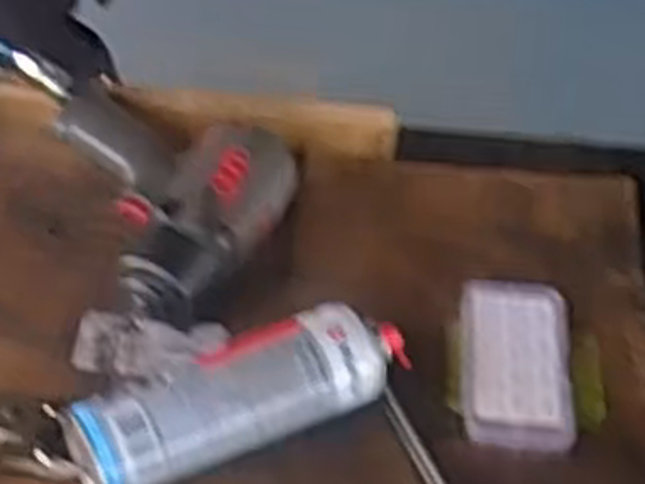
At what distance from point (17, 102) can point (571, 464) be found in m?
0.501

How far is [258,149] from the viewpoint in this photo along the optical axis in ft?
2.856

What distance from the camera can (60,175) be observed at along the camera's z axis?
932mm

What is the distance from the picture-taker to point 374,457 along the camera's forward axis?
0.762 metres

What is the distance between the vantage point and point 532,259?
903mm

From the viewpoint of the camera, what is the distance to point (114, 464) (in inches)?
27.16

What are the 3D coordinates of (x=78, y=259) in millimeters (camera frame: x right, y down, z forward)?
(-181, 13, 867)

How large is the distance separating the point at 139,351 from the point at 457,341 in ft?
0.716

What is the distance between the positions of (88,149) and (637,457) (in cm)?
44.3

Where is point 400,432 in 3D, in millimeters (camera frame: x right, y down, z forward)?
(49, 123, 773)

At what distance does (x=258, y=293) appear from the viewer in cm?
85.4

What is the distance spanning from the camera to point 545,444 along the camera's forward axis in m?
0.777

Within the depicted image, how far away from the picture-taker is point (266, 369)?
735 millimetres

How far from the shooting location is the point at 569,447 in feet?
2.546

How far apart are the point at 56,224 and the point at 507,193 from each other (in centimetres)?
34.5

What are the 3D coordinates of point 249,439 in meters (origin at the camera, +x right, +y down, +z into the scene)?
(-0.045, 0.122, 0.727)
